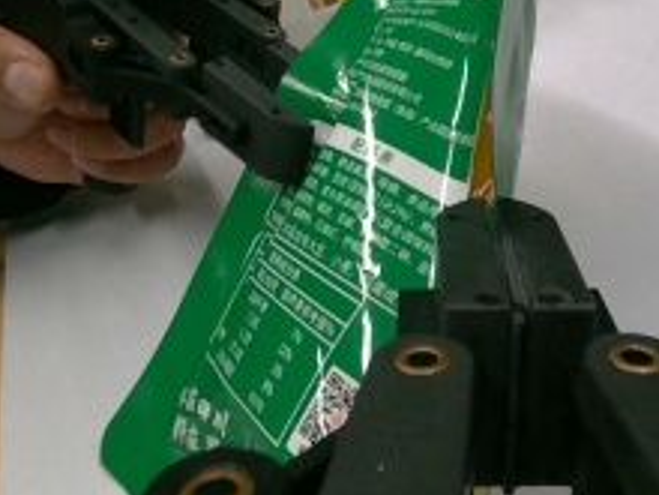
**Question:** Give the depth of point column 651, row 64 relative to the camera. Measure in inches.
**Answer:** 12.2 inches

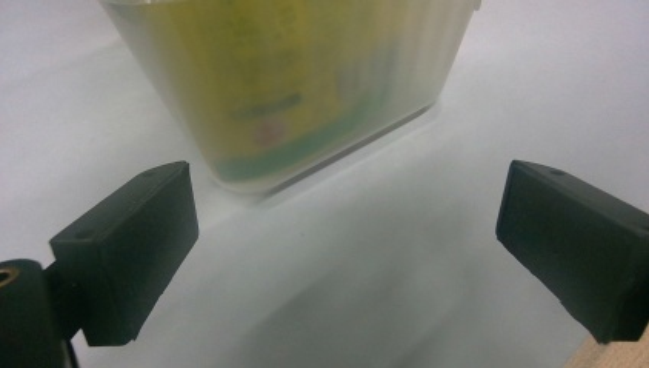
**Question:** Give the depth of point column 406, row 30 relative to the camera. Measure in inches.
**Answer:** 4.9 inches

